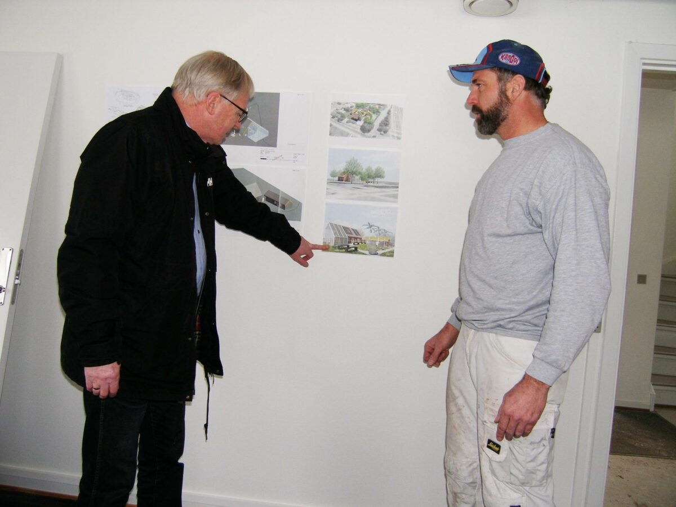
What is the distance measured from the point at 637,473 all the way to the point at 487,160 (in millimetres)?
2265

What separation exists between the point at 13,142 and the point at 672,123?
4496 millimetres

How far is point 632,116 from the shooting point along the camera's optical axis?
1810mm

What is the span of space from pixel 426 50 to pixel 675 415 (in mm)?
3763

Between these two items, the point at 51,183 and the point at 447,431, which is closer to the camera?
the point at 447,431

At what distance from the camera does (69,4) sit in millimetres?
2051

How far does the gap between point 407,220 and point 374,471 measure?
3.51 feet

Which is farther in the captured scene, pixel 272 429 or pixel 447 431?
pixel 272 429

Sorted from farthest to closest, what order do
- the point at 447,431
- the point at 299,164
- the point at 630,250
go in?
the point at 630,250 > the point at 299,164 > the point at 447,431

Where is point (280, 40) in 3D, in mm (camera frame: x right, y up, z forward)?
(-238, 885, 1942)

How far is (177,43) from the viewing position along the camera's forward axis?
78.7 inches

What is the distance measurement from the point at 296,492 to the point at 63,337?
120cm

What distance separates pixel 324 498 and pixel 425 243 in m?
1.18

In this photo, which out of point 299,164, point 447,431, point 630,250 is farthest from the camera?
point 630,250

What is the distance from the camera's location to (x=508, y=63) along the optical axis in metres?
1.43

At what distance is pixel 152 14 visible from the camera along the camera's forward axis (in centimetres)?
201

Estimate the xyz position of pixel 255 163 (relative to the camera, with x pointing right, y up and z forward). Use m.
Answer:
(-0.35, 0.38, 1.98)

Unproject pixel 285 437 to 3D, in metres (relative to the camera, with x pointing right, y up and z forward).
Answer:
(-0.23, -0.80, 2.03)

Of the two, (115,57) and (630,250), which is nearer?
(115,57)

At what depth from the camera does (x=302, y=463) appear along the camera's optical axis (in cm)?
202

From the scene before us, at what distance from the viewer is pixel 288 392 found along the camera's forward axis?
2014mm

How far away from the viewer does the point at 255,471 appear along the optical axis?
6.72ft

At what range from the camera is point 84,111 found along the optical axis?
6.79 ft
